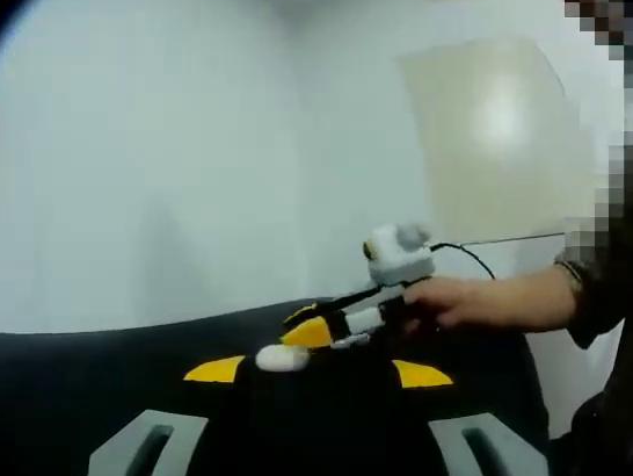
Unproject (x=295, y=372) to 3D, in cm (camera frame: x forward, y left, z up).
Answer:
(24.4, 2.4, -14.9)

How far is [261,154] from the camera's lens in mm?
828

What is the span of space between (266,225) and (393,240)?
0.62m

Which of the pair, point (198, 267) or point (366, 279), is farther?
point (366, 279)

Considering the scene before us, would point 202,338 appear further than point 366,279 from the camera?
No

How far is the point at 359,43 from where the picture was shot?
829 mm

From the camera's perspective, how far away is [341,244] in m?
0.88

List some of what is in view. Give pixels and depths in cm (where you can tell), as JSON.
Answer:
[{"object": "white case", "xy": [282, 358], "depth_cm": 25.4}, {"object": "beige panel", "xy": [503, 138], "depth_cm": 53.4}, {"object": "black tabletop", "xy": [80, 369]}, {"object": "pale wall", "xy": [150, 160], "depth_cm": 51.8}]

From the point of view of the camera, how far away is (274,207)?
853mm

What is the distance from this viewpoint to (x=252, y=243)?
0.77 m

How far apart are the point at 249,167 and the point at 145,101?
1.387ft

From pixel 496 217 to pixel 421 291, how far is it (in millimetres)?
527

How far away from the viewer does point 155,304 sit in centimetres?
50.0

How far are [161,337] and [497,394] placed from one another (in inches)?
20.64

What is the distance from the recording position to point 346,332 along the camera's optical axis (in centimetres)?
22.9

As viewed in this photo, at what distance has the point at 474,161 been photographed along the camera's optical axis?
600mm

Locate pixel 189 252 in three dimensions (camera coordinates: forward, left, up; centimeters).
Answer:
(59.8, 34.1, -3.6)

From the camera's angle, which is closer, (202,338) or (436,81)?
(202,338)
